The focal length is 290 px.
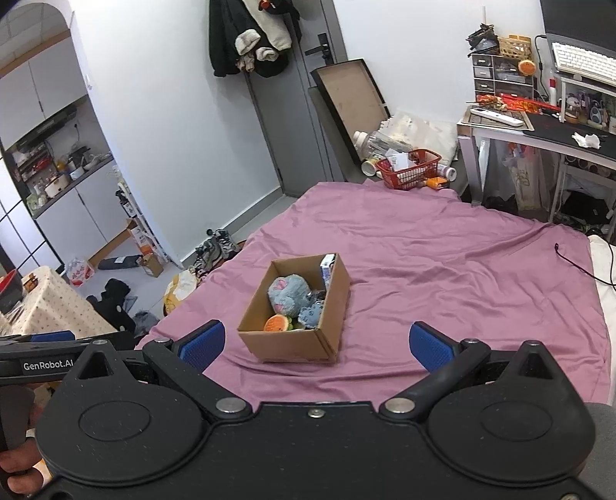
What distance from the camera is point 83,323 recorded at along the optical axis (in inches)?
24.72

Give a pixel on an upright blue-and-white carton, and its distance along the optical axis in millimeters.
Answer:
[327, 265], 518 millimeters

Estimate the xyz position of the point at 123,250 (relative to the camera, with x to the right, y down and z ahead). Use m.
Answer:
(-1.660, -0.019, 2.077)

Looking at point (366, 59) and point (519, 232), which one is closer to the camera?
point (519, 232)

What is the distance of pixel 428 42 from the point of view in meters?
0.835

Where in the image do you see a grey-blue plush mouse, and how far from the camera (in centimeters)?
[287, 293], 53.9 centimeters

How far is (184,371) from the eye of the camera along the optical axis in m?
0.068

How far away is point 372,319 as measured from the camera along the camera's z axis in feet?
1.677

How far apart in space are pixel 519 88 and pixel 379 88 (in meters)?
0.645

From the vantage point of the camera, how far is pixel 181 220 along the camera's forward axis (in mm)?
1537

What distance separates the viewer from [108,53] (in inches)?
35.30

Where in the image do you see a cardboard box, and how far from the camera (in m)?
(292, 347), 0.442 m

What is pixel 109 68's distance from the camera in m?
0.944

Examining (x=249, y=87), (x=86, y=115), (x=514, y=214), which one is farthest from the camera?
(x=86, y=115)

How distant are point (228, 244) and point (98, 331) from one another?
97.0 cm

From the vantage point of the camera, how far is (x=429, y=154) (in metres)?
0.895

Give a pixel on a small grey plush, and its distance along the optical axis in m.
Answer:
(310, 313), 0.492 m

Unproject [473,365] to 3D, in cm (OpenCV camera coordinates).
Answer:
(4.6, 3.3, 7.1)

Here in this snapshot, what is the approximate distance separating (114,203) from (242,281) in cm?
218.9

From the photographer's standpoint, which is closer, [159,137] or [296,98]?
[159,137]

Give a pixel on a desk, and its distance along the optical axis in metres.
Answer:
(539, 127), 0.528 metres

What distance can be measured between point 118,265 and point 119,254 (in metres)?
0.276

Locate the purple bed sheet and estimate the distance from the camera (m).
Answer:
(442, 269), 0.533 m
